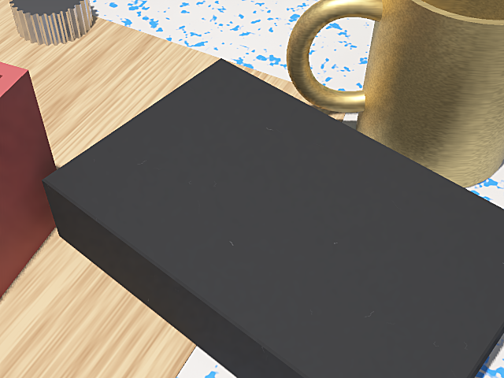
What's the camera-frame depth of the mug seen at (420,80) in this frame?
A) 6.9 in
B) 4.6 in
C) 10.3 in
C

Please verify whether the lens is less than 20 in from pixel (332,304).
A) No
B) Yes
B

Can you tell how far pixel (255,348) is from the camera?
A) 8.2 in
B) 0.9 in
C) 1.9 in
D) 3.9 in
A

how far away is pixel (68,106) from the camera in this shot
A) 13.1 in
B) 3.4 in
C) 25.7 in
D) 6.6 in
A

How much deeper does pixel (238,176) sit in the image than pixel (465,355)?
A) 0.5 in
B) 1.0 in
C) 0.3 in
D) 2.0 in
D

